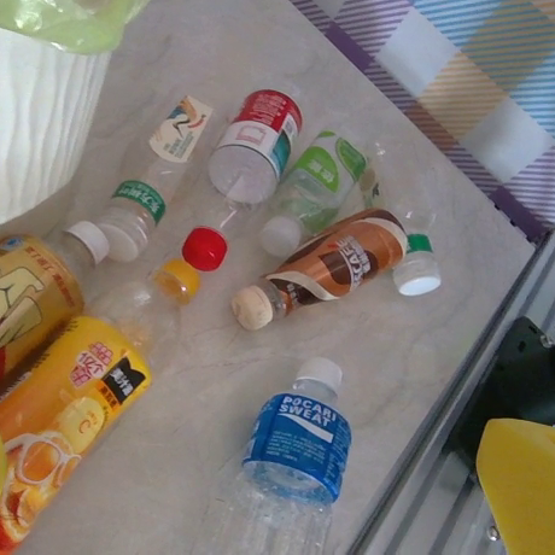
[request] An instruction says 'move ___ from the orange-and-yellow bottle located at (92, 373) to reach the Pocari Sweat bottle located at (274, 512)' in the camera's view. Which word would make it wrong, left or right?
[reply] left
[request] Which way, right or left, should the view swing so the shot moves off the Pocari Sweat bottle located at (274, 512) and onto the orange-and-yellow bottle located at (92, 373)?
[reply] left
